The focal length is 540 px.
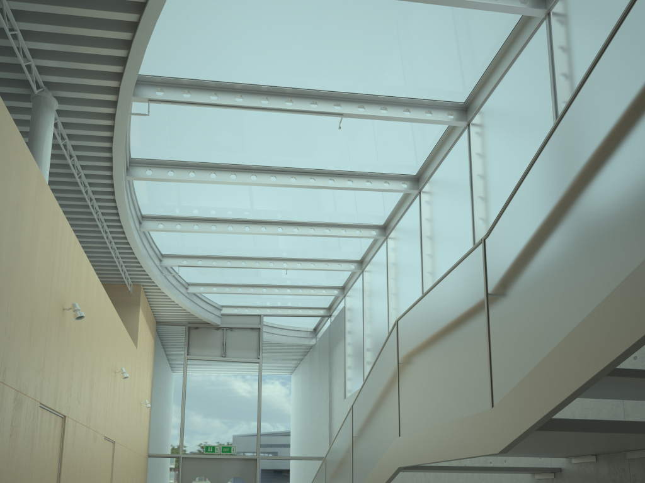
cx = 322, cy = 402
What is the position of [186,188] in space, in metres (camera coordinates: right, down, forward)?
(-2.16, -3.39, 8.53)

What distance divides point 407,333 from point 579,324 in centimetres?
212

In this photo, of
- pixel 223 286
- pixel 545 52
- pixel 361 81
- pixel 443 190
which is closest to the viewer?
pixel 545 52

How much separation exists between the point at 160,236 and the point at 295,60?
506 centimetres

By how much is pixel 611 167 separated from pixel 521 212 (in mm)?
637

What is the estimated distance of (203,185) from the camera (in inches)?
333

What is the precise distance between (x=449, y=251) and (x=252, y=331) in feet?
27.0

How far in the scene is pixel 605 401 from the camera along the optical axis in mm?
4244

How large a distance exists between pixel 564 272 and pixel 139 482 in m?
11.4

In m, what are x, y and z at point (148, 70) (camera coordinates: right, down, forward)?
(-1.94, -3.71, 5.98)

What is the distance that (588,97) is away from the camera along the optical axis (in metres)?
2.24

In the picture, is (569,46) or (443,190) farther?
(443,190)

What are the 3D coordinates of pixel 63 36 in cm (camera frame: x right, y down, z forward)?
(-240, -339, 496)

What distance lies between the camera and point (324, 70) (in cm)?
615

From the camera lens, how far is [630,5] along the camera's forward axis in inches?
79.4

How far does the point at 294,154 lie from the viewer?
7.75 metres

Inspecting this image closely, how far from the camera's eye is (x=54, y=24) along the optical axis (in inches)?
187

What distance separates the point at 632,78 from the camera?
78.6 inches

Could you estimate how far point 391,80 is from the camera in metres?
6.38

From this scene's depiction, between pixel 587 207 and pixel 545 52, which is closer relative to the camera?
pixel 587 207

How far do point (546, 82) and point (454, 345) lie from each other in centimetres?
360

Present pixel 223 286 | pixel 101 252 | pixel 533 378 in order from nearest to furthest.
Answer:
pixel 533 378
pixel 101 252
pixel 223 286

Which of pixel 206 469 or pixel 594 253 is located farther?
pixel 206 469
